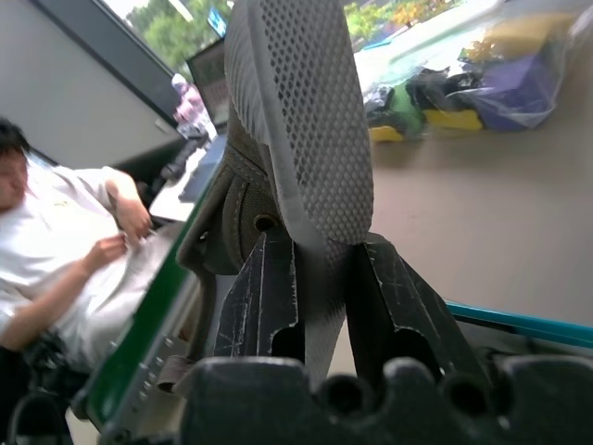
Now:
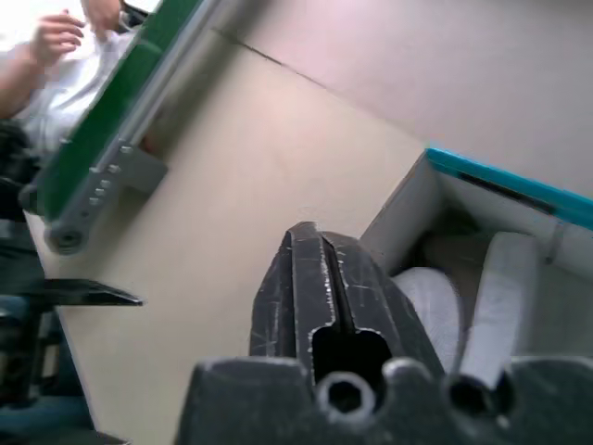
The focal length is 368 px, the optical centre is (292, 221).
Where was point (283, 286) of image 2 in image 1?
on the gripper
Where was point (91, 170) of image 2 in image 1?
[140, 366]
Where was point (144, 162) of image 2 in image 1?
[184, 349]
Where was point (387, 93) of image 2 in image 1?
hidden
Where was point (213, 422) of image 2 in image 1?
on the gripper
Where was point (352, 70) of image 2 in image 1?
hidden
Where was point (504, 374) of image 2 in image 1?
on the gripper
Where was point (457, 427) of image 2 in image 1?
on the gripper
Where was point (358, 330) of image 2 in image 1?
on the gripper
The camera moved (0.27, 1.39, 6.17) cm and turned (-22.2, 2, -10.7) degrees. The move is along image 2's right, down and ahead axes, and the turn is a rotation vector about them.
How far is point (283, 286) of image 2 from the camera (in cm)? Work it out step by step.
Same point in image 1: it moves with the camera, so can't triangulate
Estimated depth ≈ 6.7 cm
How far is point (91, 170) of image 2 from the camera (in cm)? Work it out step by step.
Same point in image 1: (140, 366)
Lens distortion: small
Without the rotation = (140, 366) rotated by (22.2, -2, 10.7) degrees = (123, 188)
Parallax in x = 123 − 91 = 32 px
Pixels from centre = 123 − 292 = -169 px
Depth = (focal length × move right − pixels from centre × move ahead) / parallax = (368 × 0.27 − (-169) × 6.17) / 32 = (99.36 − (-1042.73)) / 32 = 1142.09 / 32 = 35.7 cm
